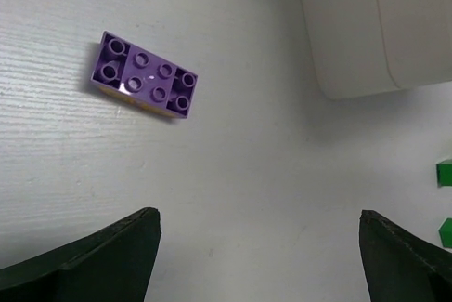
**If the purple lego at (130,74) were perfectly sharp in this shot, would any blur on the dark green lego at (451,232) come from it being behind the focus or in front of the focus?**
Behind the focus

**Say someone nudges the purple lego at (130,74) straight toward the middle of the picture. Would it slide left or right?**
Right

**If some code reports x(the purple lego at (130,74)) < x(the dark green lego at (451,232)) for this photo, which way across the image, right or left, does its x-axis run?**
Right

